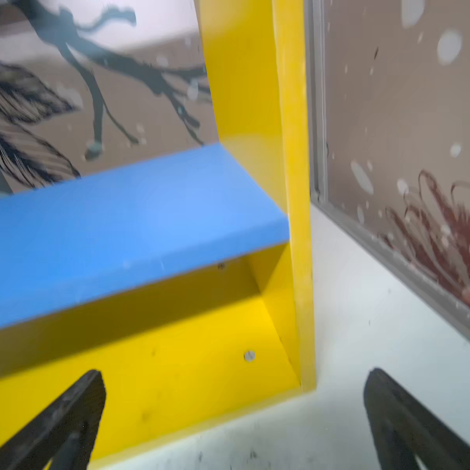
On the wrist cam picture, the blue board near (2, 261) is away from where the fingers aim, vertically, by 4mm up.
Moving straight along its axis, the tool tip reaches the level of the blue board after 68mm.
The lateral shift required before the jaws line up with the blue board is 132mm to the left.
